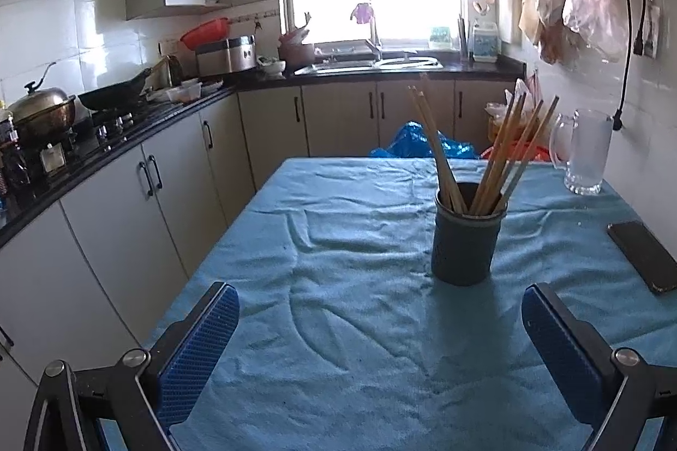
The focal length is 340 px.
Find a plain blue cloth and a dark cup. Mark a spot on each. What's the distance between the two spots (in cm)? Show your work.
Plain blue cloth: at (370, 391), depth ~ 26.2 cm
Dark cup: at (464, 241), depth ~ 35.3 cm
Offset across the image ~ 16.0 cm
Depth offset = 35.3 - 26.2 = 9.1 cm
Distance = sqrt(offset across the image**2 + depth offset**2) = sqrt(16.0**2 + 9.1**2) = 18.4 cm
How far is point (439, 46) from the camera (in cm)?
193.7
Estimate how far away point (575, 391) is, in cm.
6.8
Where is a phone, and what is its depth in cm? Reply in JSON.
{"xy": [646, 253], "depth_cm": 38.2}
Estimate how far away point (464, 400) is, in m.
0.248
